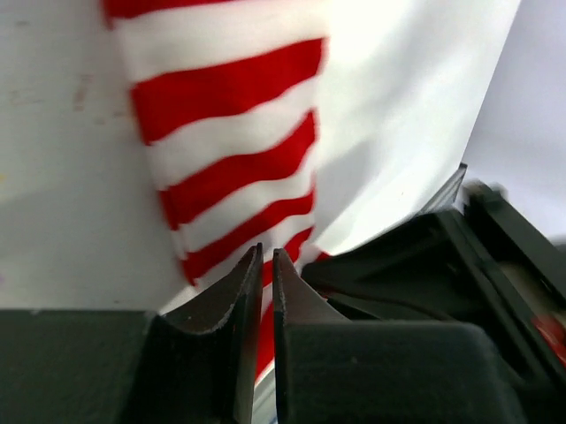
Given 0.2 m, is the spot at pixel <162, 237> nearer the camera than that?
Yes.
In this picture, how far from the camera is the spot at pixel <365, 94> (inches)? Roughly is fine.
I'd estimate 8 in.
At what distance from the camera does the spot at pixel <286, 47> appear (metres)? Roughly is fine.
0.13 m.
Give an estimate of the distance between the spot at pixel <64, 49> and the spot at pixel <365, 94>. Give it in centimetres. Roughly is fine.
Roughly 15 cm.
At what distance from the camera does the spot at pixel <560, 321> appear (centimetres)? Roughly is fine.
10 cm from the camera.
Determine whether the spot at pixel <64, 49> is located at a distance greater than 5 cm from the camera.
Yes.
